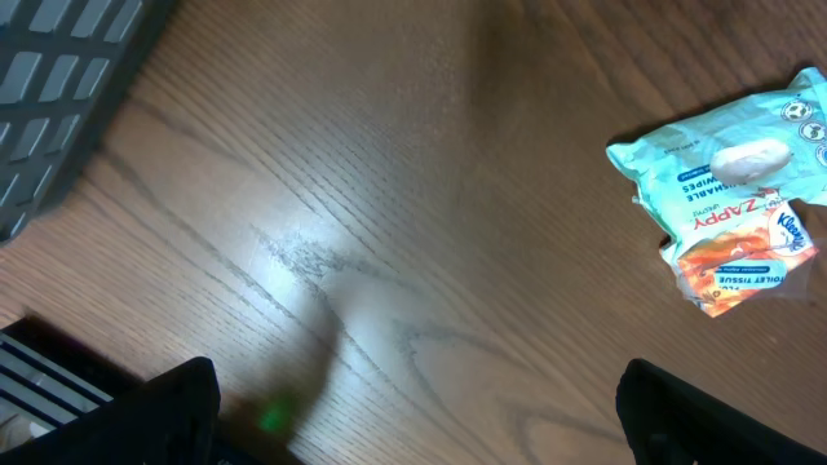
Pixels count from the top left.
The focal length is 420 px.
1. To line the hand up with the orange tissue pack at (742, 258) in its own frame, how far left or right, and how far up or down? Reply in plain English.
The alignment correction needed for the orange tissue pack at (742, 258) in the gripper's own frame is 7.9 inches right and 2.2 inches down.
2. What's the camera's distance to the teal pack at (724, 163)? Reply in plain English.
Relative to the camera, the teal pack at (724, 163) sits at a depth of 9.5 inches.
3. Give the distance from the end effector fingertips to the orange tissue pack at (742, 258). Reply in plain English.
The gap between the jaw tips and the orange tissue pack at (742, 258) is about 10.2 inches.
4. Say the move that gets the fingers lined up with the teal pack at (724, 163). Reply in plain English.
The lateral and vertical move bringing the gripper in line with the teal pack at (724, 163) is 7.0 inches right and 0.1 inches up.
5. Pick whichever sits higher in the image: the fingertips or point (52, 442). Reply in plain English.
In the image, the fingertips appear higher than point (52, 442).
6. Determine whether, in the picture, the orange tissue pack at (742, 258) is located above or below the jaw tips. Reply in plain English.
In the picture, the orange tissue pack at (742, 258) is above the jaw tips.
